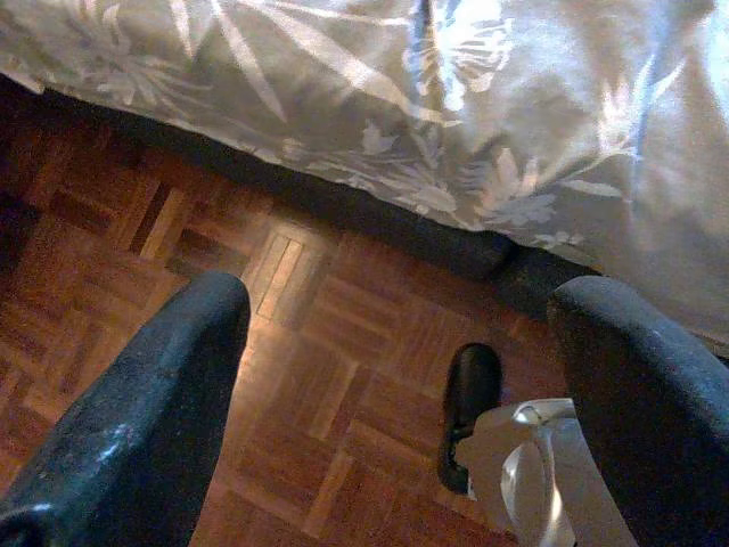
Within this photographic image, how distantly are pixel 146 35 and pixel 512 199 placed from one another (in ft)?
0.950

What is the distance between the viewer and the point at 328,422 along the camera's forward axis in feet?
2.230

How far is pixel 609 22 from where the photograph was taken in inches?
9.47

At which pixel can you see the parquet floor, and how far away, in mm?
[170, 262], 736 mm

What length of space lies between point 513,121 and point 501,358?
18.23 inches

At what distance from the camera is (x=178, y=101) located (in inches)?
16.41

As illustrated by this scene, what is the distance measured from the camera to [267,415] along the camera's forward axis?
2.269 feet

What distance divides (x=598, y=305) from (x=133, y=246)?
786 mm

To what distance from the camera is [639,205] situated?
0.261 m

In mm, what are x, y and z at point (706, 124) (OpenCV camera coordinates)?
(182, -77, 236)

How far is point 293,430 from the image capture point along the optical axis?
685mm

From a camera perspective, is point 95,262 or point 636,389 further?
point 95,262

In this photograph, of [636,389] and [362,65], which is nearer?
[636,389]

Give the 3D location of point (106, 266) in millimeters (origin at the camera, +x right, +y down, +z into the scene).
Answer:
(-420, -9, 751)

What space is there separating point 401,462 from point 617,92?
566 mm

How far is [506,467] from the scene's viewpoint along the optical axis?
323 mm

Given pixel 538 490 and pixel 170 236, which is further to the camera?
pixel 170 236

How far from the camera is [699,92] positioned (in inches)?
9.29
